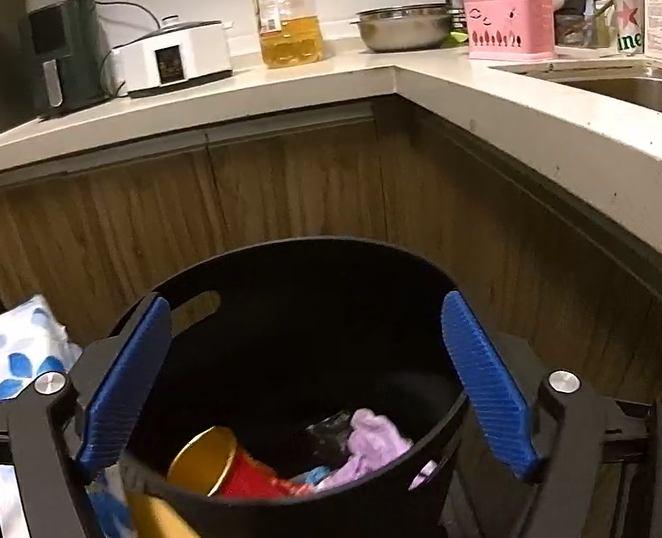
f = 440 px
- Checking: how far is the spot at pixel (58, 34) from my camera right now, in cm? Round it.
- 81 cm.
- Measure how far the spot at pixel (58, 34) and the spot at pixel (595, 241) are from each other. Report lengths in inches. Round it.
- 46 in.
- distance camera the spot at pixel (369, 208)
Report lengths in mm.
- 791 mm.
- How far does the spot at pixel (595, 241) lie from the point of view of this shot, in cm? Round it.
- 28 cm.
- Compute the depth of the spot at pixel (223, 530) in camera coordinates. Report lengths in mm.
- 170 mm.
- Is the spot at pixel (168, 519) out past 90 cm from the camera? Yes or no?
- No.
